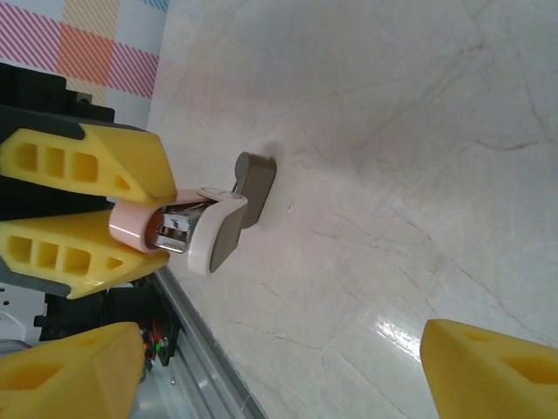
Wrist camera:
I'd like the distance from the camera to the stapler at (218, 231).
Answer:
Relative to the camera, the stapler at (218, 231) sits at a depth of 12.4 cm.
I'd like the distance from the camera to the spot at (434, 106).
Answer:
Relative to the camera, the spot at (434, 106) sits at a depth of 18.0 cm.
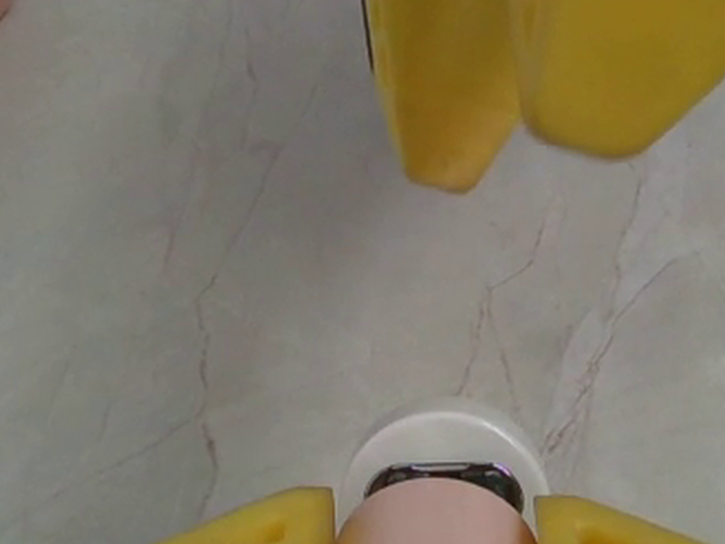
I'd like the distance from the camera to the spot at (668, 98).
Answer:
Relative to the camera, the spot at (668, 98) sits at a depth of 9.4 cm.
I'd like the distance from the camera to the spot at (430, 324).
Answer:
Relative to the camera, the spot at (430, 324) sits at a depth of 25.1 cm.
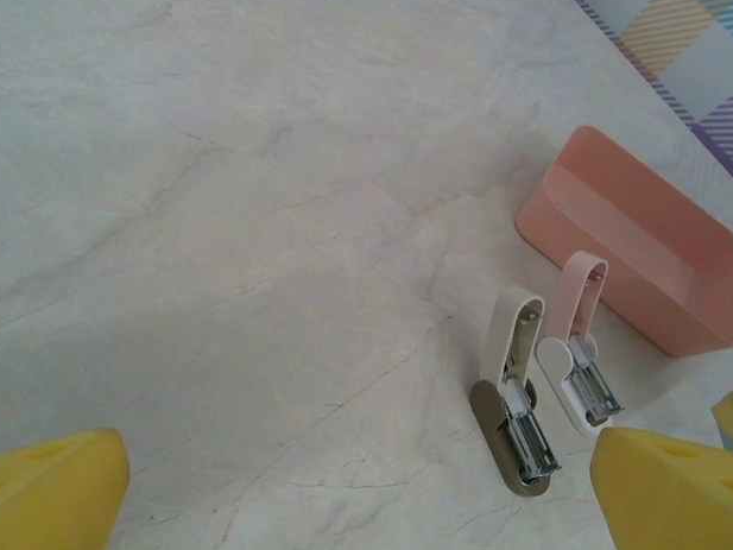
I'd like the distance from the camera to the cream plastic stapler at (515, 396).
Answer:
Relative to the camera, the cream plastic stapler at (515, 396) sits at a depth of 26.0 cm.
I'd like the distance from the camera to the spot at (127, 106).
Answer:
Relative to the camera, the spot at (127, 106) sits at a depth of 29.2 cm.
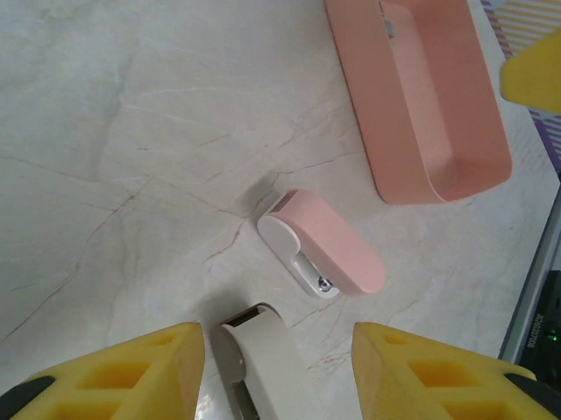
I'd like the distance from the camera to the tray at (456, 171).
Answer:
Relative to the camera, the tray at (456, 171) sits at a depth of 30.9 cm.
I'd like the distance from the camera to the spot at (397, 289).
Answer:
Relative to the camera, the spot at (397, 289) sits at a depth of 24.1 cm.
